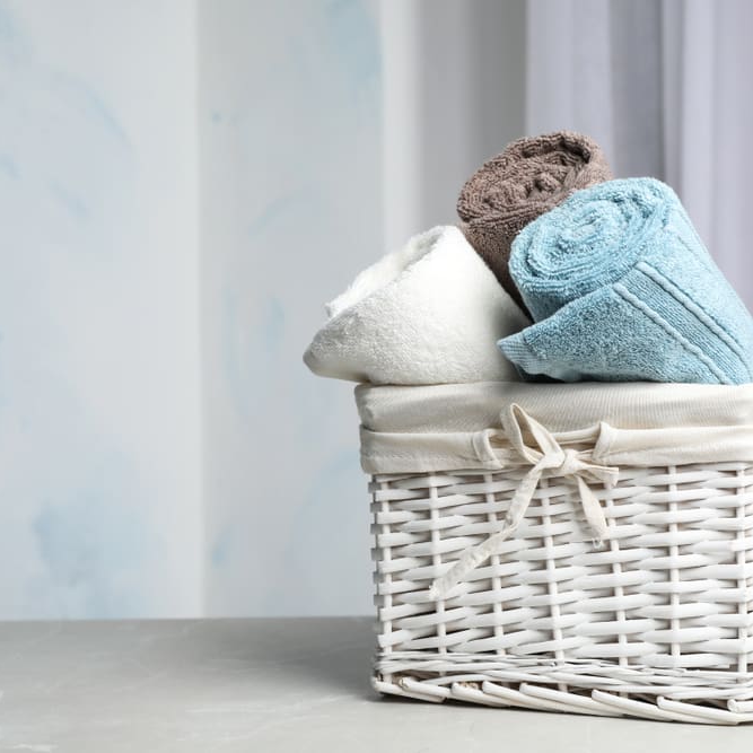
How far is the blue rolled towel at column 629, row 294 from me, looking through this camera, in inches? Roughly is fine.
Estimated at 44 inches.
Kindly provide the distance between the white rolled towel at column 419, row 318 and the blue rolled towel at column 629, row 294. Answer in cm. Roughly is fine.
The distance is about 14 centimetres.
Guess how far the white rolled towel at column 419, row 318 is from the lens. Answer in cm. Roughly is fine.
About 120 centimetres.
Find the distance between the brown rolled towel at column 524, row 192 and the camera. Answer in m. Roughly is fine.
It's about 1.28 metres away.
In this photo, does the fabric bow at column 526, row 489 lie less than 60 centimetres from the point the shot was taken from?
No
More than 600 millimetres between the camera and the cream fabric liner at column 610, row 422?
Yes
